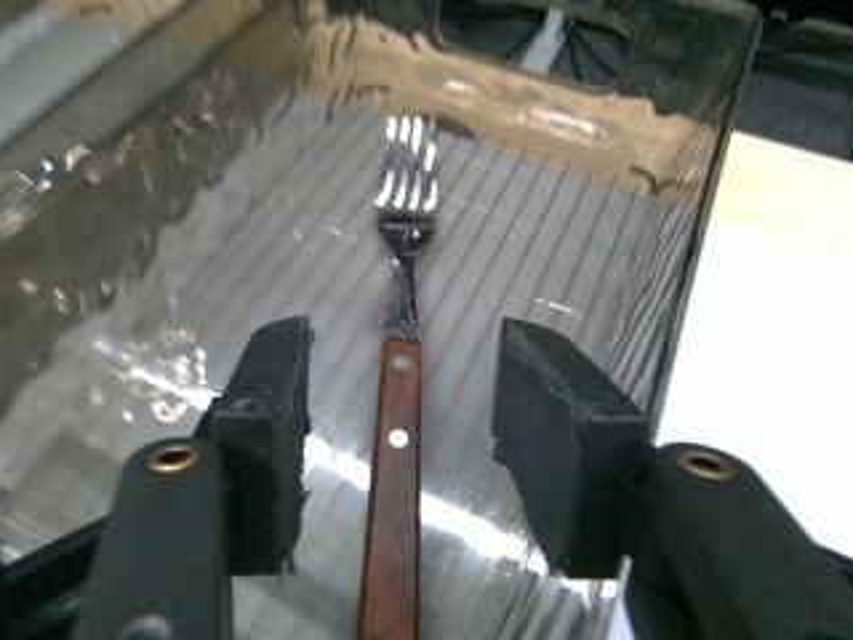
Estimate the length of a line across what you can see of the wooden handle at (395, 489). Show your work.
Actual size ≈ 1.3 cm
Edges: (371, 489), (416, 489)
Size in the image = 416 − 371 = 45 px
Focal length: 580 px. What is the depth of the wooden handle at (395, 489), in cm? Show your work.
Distance = focal length × actual size / size in the image = 580 × 1.3 / 45 = 16.8 cm
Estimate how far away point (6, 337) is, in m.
0.157
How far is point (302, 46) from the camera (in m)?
0.231
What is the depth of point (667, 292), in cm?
14.4
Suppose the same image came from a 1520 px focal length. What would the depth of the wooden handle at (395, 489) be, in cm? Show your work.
Distance = focal length × actual size / size in the image = 1520 × 1.3 / 45 = 43.9 cm
